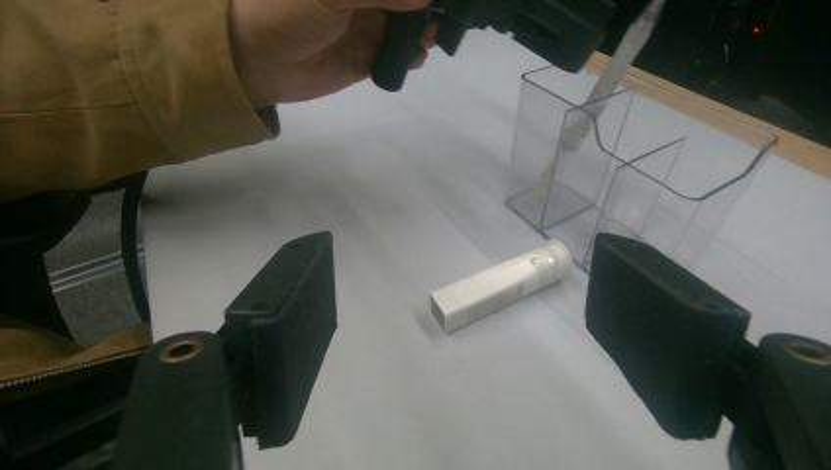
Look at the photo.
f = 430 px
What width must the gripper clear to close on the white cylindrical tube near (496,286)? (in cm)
2.3 cm
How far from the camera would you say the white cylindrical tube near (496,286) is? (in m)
0.245 m
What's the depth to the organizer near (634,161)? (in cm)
23.4 cm
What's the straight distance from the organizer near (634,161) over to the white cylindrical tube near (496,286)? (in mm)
103 mm
